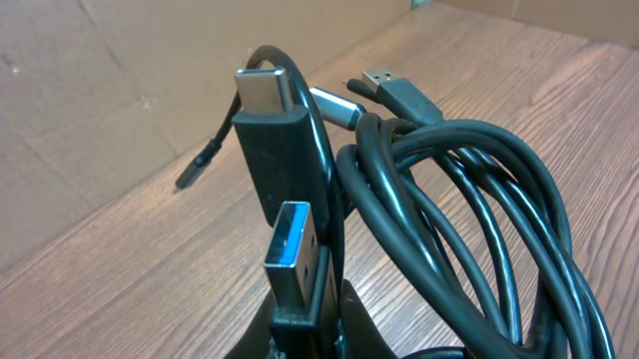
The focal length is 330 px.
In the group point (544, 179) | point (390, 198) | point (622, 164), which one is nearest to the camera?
point (390, 198)

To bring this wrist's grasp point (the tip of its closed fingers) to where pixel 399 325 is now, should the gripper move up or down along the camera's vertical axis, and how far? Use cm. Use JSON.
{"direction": "down", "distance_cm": 12.2}

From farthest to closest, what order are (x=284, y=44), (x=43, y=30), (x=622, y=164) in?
1. (x=284, y=44)
2. (x=622, y=164)
3. (x=43, y=30)

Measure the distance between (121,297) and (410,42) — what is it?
0.710 metres

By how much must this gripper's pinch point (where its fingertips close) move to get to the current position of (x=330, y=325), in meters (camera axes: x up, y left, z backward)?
(0.000, -0.003, 0.020)

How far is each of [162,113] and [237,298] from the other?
31.0cm

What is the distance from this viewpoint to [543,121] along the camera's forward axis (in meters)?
0.513

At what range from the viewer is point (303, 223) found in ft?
0.226

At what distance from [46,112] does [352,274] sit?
429 millimetres

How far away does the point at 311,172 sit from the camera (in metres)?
0.083

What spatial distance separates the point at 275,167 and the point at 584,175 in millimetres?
515

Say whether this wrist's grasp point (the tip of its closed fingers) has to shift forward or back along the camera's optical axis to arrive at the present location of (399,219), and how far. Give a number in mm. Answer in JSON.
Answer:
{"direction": "back", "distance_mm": 23}

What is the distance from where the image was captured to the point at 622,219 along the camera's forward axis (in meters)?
0.391

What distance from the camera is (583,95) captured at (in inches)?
21.34

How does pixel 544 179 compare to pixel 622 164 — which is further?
pixel 622 164

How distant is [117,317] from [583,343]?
456mm

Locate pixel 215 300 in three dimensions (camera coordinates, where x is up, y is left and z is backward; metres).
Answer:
(-0.145, 0.126, -0.388)

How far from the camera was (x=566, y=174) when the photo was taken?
1.455 ft

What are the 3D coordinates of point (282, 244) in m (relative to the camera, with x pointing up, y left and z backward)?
(-0.013, 0.008, -0.064)

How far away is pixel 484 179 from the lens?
0.102 meters

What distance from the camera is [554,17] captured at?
66.9 cm

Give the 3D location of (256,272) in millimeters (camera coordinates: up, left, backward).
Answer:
(-116, 80, -404)

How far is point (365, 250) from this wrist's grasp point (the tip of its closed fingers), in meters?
0.320

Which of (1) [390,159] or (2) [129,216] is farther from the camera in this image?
(2) [129,216]

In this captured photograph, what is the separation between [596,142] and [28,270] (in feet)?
2.735

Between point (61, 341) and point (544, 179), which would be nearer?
point (544, 179)

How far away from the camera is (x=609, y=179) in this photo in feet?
1.405
